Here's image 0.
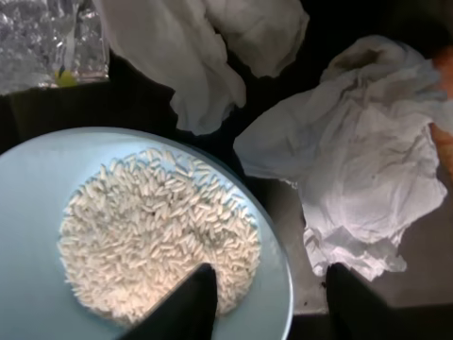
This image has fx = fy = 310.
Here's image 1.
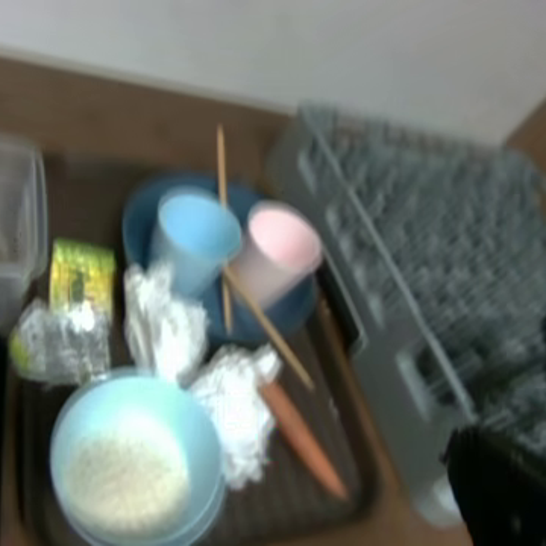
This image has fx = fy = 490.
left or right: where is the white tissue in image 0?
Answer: right
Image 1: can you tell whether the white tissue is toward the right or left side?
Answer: left
